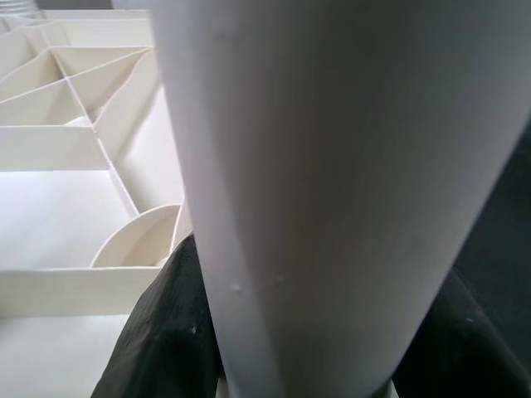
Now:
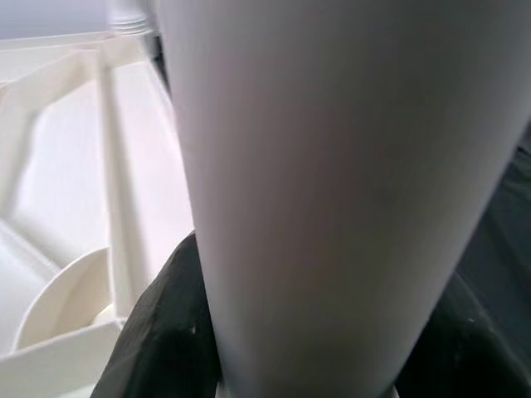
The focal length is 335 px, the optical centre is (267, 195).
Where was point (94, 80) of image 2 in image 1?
hidden
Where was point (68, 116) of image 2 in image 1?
hidden
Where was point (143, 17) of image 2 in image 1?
out of view
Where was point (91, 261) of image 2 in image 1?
[166, 213]
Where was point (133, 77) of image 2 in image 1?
hidden
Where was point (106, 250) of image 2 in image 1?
[179, 207]
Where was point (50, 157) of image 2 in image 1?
[165, 117]
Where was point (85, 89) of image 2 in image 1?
hidden
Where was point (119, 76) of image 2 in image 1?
hidden
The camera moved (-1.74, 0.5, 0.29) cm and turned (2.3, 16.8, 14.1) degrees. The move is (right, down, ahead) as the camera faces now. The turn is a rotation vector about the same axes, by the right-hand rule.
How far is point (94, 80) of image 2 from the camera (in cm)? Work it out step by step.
Same point in image 1: hidden, so can't triangulate
Depth by eye ≈ 36.4 cm
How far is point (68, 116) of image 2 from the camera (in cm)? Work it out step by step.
Same point in image 1: hidden, so can't triangulate
Depth by eye ≈ 30.7 cm
